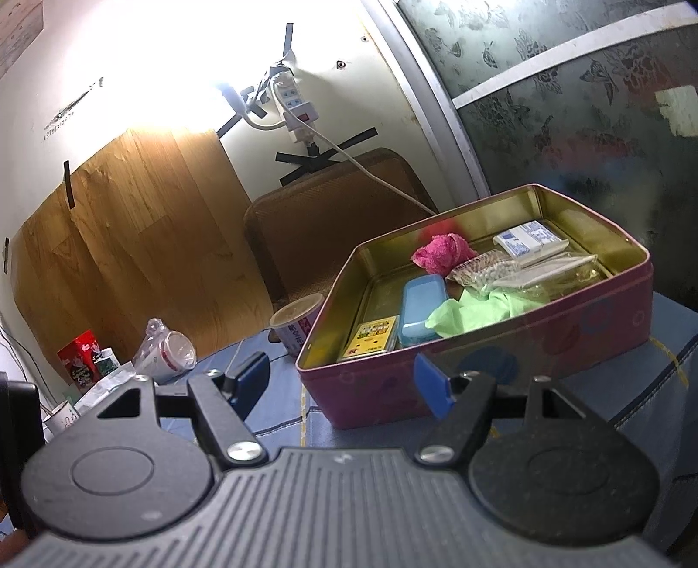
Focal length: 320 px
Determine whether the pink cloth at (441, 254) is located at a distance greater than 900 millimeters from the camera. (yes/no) No
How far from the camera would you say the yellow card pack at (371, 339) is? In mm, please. ~335 millimeters
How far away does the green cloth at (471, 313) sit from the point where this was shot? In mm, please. ~268 millimeters
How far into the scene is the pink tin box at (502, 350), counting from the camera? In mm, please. ~193 millimeters
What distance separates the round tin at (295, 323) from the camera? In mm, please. ~413 millimeters
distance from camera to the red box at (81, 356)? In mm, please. ~539 millimeters
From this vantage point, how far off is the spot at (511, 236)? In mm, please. ~397 millimeters
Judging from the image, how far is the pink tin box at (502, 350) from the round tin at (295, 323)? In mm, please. ~275 millimeters
